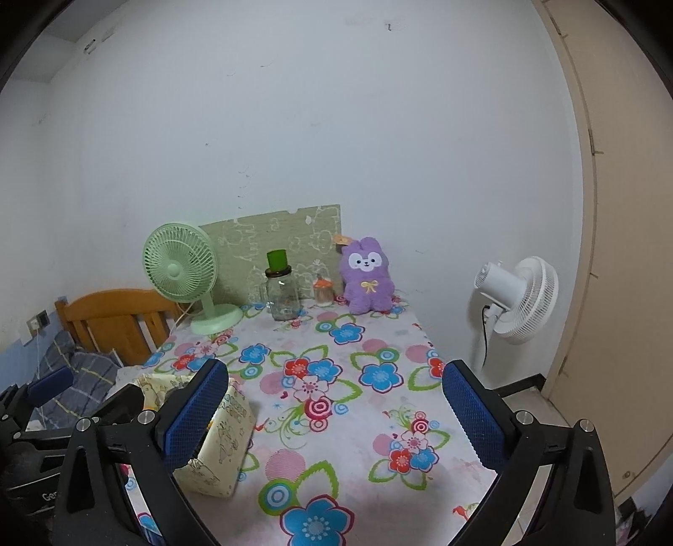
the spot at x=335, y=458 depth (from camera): 30 cm
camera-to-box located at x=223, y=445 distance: 25 cm
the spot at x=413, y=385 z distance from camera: 42 cm
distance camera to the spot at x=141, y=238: 73 cm
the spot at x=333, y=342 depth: 58 cm
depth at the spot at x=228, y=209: 73 cm
